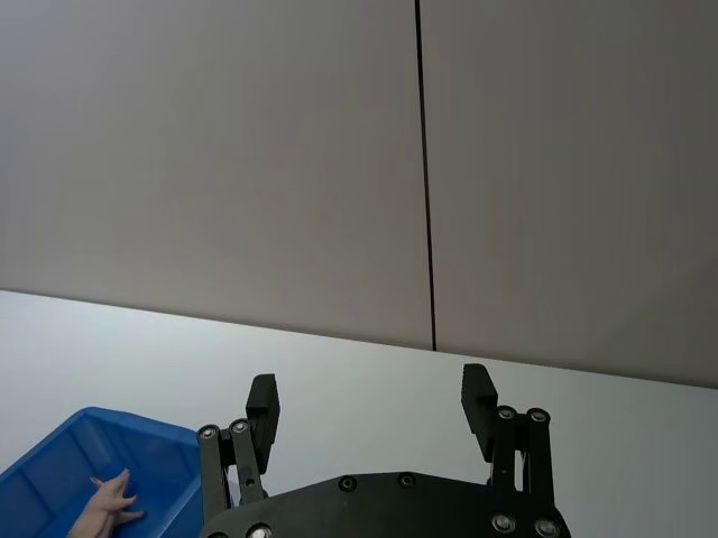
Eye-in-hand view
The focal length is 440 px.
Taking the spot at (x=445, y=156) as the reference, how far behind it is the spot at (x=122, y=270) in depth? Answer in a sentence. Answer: From the viewpoint, the spot at (x=122, y=270) is farther than the spot at (x=445, y=156) by approximately 276 mm.
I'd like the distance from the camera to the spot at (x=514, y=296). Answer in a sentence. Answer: The spot at (x=514, y=296) appears at a camera distance of 482 mm.
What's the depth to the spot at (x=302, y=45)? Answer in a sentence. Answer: The spot at (x=302, y=45) lies at roughly 442 mm from the camera.
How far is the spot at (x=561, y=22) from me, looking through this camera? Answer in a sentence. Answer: The depth of the spot at (x=561, y=22) is 351 mm.
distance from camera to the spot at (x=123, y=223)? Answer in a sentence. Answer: The spot at (x=123, y=223) sits 662 mm from the camera.
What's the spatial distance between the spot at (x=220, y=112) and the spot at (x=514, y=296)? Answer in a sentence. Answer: The spot at (x=514, y=296) lies at a distance from the spot at (x=220, y=112) of about 394 mm.
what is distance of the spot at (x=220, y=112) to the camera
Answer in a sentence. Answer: Looking through the camera, the spot at (x=220, y=112) is about 512 mm away.
